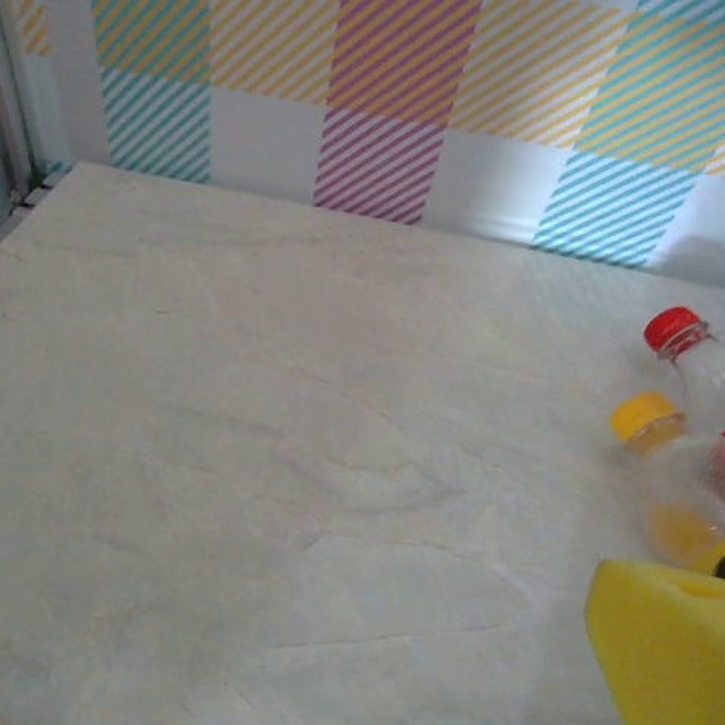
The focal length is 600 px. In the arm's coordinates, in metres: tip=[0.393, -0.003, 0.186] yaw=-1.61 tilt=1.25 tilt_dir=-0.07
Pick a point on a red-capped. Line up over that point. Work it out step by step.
Red-capped: at (687, 343)
Going straight down, the gripper lands: below the image
Error right in the image ≈ 0.248 m
Error up in the image ≈ 0.215 m
Image right, in the arm's axes = (cos(yaw), sin(yaw)) = (cos(-1.61), sin(-1.61)) = (-0.039, -0.999)
Image up, in the arm's axes = (-sin(yaw), cos(yaw)) = (0.999, -0.039)
Move = error right × image right + error up × image up = 0.248 × (-0.039, -0.999) + 0.215 × (0.999, -0.039) = (0.205, -0.256) m
Target = tip + move = (0.393, -0.003) + (0.205, -0.256) = (0.598, -0.259) m
Distance to move = √(0.205² + (-0.256)²) = 0.328 m
Lined up already (within 0.02 m)? 0.328 ≥ 0.02, so no
